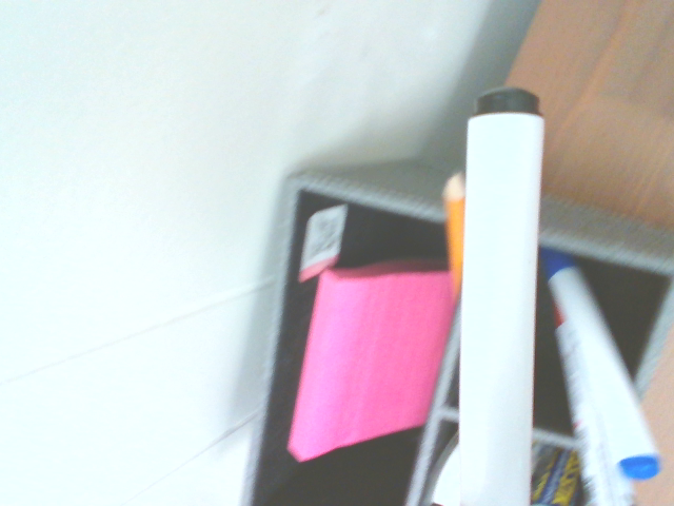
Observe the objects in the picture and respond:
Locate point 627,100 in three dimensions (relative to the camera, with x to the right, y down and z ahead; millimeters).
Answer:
(144, -73, 322)

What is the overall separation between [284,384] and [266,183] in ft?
0.32

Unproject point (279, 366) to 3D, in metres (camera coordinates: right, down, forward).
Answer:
(-0.026, 0.052, 0.279)

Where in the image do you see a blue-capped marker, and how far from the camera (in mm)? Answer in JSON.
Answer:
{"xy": [592, 362], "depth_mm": 254}

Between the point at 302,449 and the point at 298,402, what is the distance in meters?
0.02

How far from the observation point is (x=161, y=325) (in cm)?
23.6

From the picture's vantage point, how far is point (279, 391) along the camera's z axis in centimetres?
28.8

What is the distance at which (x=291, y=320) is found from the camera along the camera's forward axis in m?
0.28

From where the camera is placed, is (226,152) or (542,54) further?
(542,54)

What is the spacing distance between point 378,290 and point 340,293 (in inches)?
0.89

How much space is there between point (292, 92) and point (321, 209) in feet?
0.17

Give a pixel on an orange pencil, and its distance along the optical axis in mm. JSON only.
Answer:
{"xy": [455, 227], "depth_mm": 233}

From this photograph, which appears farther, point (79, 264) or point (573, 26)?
point (573, 26)

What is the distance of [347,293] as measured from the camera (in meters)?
0.28

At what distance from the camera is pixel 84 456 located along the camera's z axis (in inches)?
9.25

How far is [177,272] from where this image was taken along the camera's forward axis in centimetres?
22.9

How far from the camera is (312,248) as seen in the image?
0.892 feet

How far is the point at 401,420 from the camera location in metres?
0.35
